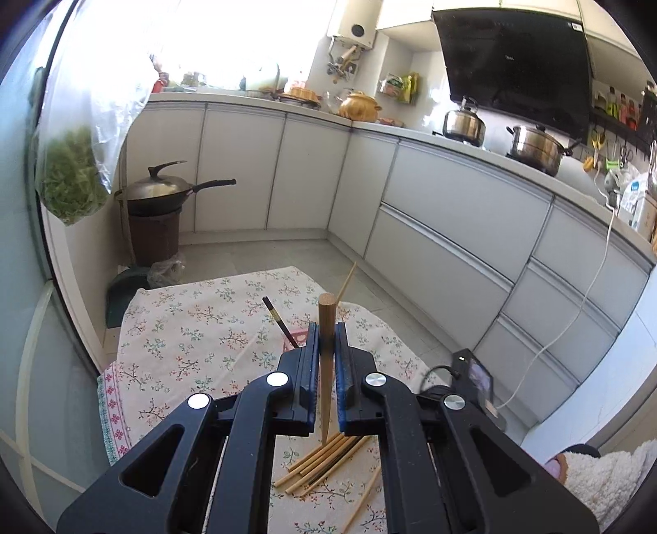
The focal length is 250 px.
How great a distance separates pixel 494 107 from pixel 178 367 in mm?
1734

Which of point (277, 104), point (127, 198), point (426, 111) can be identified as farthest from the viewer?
point (426, 111)

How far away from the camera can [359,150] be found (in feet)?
4.146

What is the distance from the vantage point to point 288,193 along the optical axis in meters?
1.340

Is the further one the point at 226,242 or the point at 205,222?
the point at 226,242

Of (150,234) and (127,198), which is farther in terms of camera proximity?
(150,234)

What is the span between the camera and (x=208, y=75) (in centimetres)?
116.1

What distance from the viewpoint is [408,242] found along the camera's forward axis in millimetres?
1069

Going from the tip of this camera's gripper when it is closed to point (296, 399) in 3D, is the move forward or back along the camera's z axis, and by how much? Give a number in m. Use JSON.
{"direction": "back", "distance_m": 0.060}

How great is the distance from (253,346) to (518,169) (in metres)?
0.892

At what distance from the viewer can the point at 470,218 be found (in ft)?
2.624

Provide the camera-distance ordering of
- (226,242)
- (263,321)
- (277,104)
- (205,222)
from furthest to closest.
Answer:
(226,242)
(205,222)
(277,104)
(263,321)

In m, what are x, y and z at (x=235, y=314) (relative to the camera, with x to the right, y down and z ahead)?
(-0.201, 0.097, 0.512)

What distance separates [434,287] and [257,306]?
727mm

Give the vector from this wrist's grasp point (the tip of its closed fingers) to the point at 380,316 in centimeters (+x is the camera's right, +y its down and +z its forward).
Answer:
(22.3, 17.5, 94.9)

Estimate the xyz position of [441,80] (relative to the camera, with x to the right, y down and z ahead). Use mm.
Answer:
(768, -1285, 1249)

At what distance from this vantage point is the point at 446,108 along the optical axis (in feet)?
4.225

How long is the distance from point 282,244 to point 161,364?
1151 mm

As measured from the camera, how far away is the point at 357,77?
61.44 inches

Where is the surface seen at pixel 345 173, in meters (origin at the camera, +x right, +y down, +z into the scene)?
(0.094, -0.549, 1.398)

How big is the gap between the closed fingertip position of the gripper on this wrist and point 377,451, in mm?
323

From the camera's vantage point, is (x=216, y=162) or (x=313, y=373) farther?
(x=216, y=162)

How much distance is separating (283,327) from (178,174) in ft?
3.340

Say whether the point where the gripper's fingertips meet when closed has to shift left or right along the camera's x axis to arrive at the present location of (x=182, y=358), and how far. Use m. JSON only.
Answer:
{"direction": "left", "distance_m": 0.262}

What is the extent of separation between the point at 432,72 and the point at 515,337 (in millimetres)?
1739

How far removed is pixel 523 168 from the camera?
1.895 feet

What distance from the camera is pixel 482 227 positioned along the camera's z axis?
76.4cm
